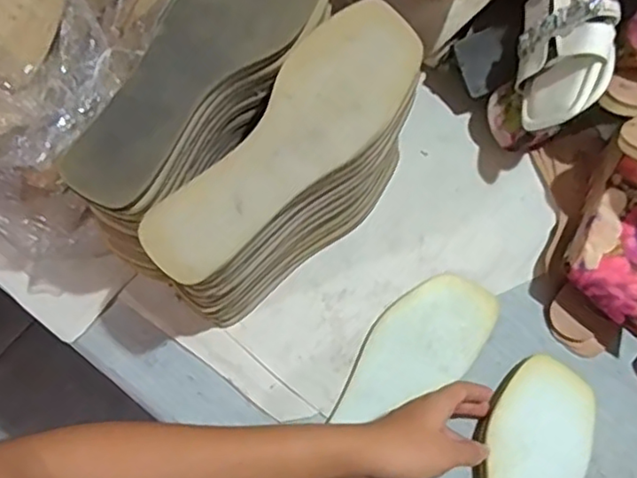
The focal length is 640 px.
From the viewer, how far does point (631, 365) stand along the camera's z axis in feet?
1.843

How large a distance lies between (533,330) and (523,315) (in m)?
0.016

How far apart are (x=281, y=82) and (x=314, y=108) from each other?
0.113ft

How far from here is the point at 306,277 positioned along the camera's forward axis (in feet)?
1.897

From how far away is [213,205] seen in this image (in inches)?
16.45

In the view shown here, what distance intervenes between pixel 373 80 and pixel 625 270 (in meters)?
0.255

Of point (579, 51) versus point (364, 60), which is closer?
point (364, 60)

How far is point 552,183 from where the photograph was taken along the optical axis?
1.991ft

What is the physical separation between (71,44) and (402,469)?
0.370 meters

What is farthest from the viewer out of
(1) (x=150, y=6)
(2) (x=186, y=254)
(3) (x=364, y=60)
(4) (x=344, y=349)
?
(4) (x=344, y=349)

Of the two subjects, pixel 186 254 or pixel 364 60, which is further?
pixel 364 60

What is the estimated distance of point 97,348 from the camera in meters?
0.553

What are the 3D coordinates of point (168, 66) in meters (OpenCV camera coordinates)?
(-0.103, -0.117, 0.451)

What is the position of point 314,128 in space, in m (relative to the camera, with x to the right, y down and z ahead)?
(-0.003, -0.072, 0.432)

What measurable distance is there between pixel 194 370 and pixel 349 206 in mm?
195

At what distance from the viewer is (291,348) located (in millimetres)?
555

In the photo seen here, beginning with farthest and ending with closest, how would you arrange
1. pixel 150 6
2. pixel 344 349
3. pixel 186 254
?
1. pixel 344 349
2. pixel 150 6
3. pixel 186 254

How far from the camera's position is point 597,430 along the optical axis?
53.4cm

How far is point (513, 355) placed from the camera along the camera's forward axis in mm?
561

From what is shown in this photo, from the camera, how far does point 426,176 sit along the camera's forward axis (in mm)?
621

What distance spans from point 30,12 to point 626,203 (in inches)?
18.52

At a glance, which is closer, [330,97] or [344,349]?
[330,97]

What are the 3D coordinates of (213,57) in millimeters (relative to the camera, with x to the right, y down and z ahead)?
(-72, -124, 452)
